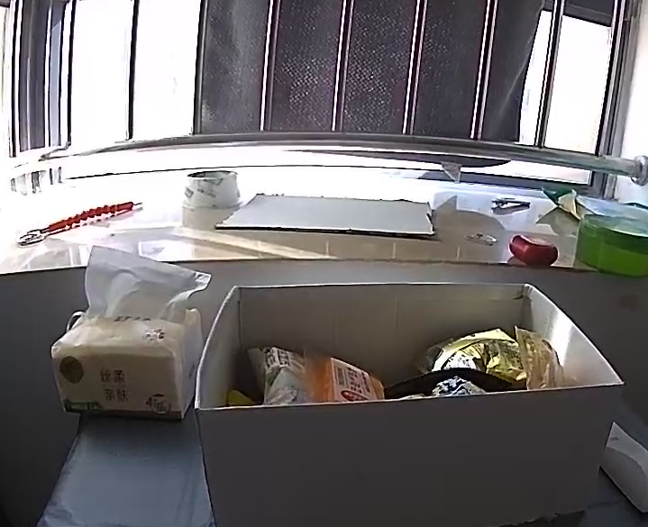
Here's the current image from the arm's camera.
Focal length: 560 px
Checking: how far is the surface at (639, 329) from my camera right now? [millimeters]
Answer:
Seen from the camera, the surface at (639, 329) lies at a depth of 616mm.
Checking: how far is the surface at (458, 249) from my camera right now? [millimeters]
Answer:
Seen from the camera, the surface at (458, 249) lies at a depth of 637mm.
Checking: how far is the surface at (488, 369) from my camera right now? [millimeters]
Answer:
Seen from the camera, the surface at (488, 369) lies at a depth of 441mm.
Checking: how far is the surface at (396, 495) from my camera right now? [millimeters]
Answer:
Seen from the camera, the surface at (396, 495) lies at a depth of 333mm.
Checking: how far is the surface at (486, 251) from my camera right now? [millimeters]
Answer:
Seen from the camera, the surface at (486, 251) lies at a depth of 633mm.
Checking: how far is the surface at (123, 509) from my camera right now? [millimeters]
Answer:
Seen from the camera, the surface at (123, 509) lies at a depth of 378mm.
